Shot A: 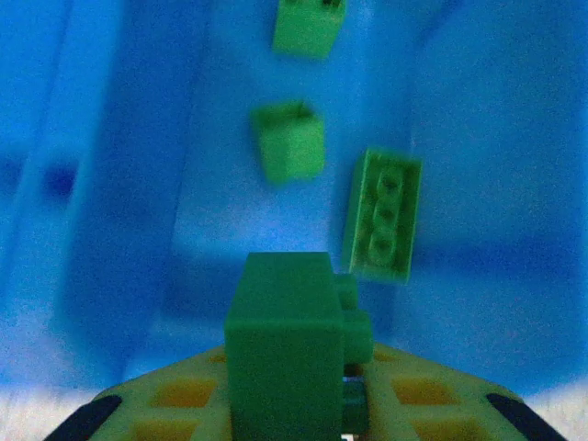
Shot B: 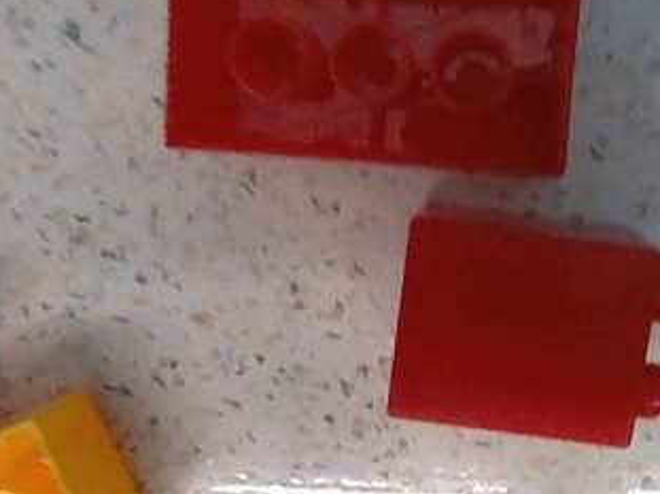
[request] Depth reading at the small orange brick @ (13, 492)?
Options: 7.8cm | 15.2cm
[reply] 15.2cm
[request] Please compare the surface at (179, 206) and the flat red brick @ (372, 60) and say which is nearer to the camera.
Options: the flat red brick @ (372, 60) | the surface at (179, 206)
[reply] the flat red brick @ (372, 60)
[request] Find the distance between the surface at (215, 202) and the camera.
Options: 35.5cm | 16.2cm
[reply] 16.2cm
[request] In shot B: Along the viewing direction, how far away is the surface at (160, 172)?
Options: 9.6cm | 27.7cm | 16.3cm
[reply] 16.3cm
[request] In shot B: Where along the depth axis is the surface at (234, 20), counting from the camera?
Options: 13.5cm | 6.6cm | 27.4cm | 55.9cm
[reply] 13.5cm
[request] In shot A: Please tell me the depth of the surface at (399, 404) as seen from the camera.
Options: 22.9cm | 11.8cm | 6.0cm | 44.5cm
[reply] 6.0cm
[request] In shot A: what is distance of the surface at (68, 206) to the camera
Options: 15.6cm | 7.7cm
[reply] 7.7cm
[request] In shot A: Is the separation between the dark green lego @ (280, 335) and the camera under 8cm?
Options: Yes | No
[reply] Yes
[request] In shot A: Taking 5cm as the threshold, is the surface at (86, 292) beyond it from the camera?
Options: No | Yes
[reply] Yes
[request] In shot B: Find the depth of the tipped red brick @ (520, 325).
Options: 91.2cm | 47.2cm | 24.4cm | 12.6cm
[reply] 12.6cm
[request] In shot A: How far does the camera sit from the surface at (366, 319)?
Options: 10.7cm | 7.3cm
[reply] 7.3cm
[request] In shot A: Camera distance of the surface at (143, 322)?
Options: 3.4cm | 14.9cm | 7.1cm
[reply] 14.9cm
